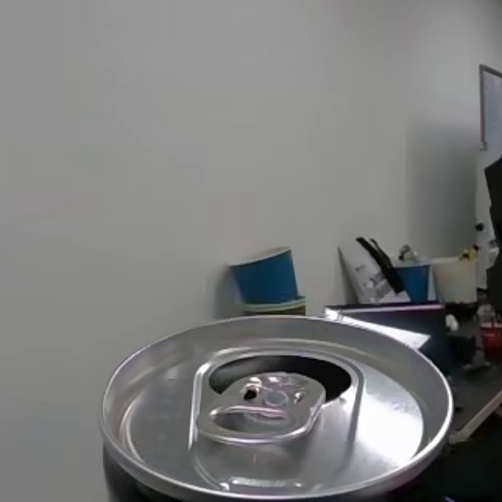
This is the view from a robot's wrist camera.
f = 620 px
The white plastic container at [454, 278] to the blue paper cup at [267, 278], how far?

43.4in

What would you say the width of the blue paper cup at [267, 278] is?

7.0in

